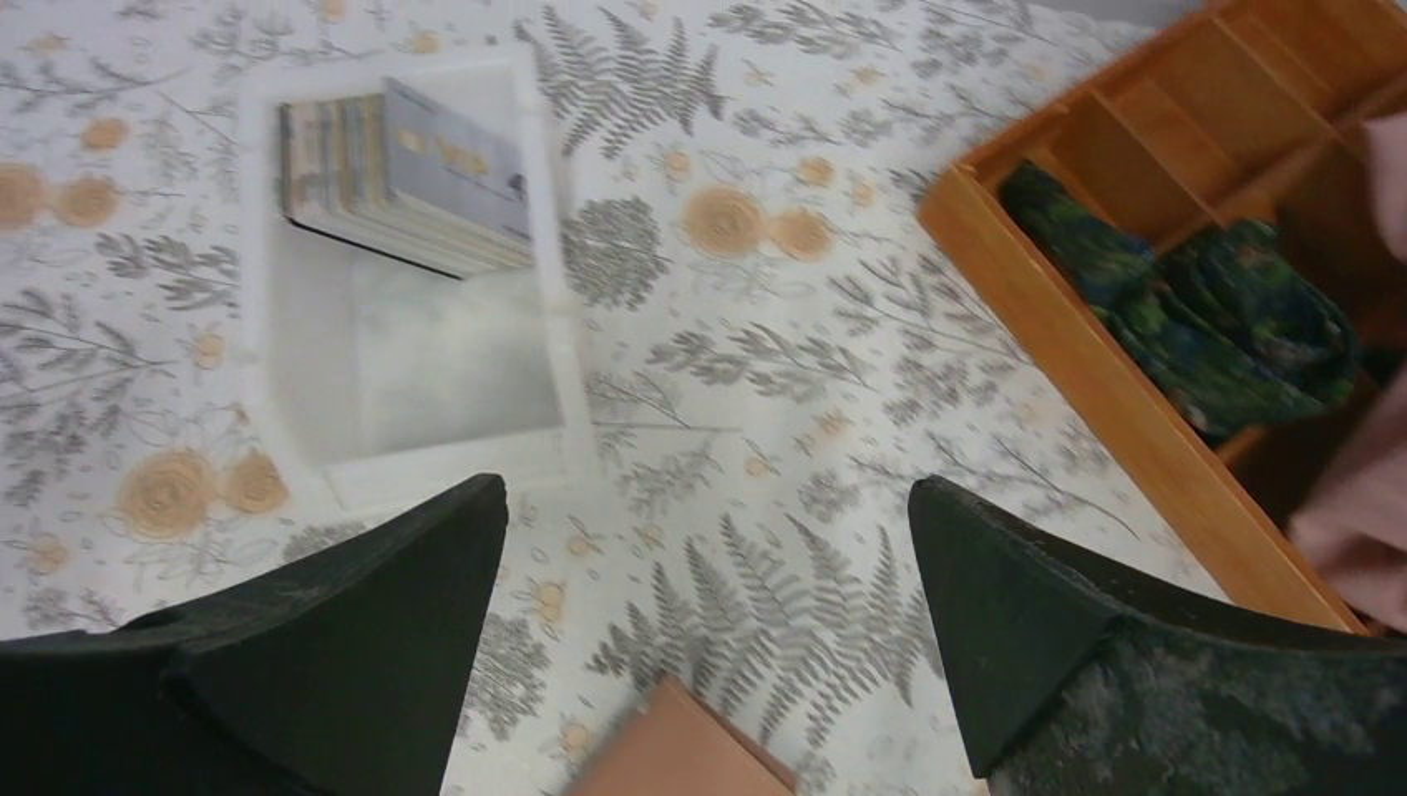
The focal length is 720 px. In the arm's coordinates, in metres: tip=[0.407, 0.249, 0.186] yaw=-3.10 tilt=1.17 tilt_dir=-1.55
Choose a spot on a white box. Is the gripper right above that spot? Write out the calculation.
White box: pixel (412, 373)
Where the gripper would land: (694, 563)
Error right in the picture ≈ -0.135 m
Error up in the picture ≈ 0.087 m
Picture right, in the arm's axes = (cos(yaw), sin(yaw)) = (cos(-3.10), sin(-3.10)) = (-0.999, -0.042)
Picture up, in the arm's axes = (-sin(yaw), cos(yaw)) = (0.042, -0.999)
Move = error right * picture right + error up * picture up = -0.135 * (-0.999, -0.042) + 0.087 * (0.042, -0.999) = (0.139, -0.081) m
Target = tip + move = (0.407, 0.249) + (0.139, -0.081) = (0.546, 0.168) m
Length of the move = sqrt(0.139^2 + (-0.081)^2) = 0.161 m
Lined up (within 0.02 m)? 0.161 >= 0.02, so no
